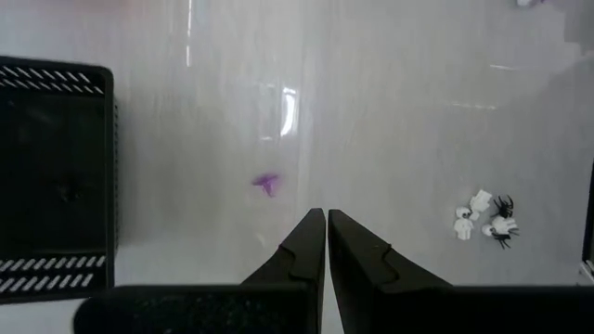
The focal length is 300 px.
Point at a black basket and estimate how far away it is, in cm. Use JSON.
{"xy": [58, 135], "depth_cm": 23.3}
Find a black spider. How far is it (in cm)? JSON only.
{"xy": [504, 207], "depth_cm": 34.5}
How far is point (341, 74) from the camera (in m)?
0.29
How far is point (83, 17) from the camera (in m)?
0.23
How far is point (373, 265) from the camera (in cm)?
6.6
